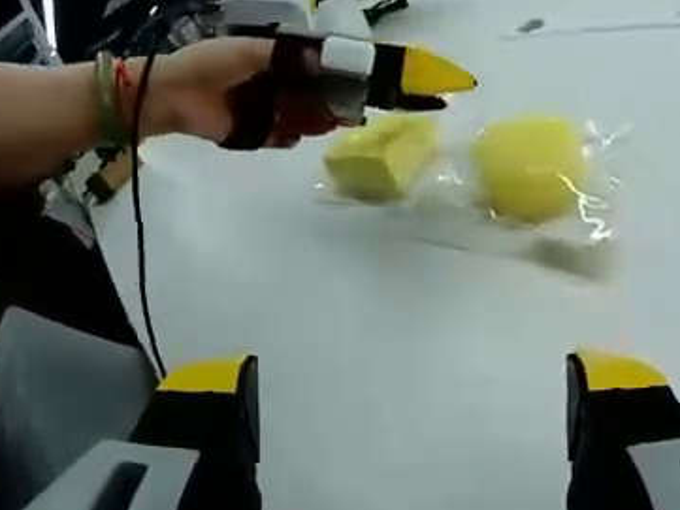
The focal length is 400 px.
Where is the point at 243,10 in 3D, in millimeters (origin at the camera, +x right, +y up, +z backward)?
(-74, 165, -234)

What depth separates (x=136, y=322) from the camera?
1.521 ft

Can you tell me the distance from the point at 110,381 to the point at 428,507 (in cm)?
32.4

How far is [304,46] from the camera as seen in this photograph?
0.762ft

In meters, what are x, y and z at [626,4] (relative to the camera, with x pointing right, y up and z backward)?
(0.369, 0.321, -0.342)

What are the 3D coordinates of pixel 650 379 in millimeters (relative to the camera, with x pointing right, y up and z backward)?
(73, -35, -72)

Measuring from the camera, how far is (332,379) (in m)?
0.252

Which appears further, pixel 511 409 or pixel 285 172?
pixel 285 172

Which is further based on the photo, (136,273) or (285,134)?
(136,273)

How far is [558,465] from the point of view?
5.62 inches

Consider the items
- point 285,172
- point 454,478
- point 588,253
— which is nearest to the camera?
point 454,478

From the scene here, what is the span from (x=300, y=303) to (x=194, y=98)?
174 millimetres

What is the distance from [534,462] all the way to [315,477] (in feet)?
0.400

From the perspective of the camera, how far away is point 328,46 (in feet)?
0.746

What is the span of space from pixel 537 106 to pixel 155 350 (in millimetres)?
456

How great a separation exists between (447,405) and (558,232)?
12.6cm

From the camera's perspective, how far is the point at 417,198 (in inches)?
12.78

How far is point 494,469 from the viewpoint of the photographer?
16.0 centimetres

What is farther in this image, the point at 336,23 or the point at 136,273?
the point at 336,23

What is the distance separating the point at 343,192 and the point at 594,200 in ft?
0.789

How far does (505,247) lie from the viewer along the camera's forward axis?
24.1 centimetres

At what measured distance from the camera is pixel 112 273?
643mm

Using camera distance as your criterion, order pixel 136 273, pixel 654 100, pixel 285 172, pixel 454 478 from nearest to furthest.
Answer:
pixel 454 478
pixel 654 100
pixel 285 172
pixel 136 273
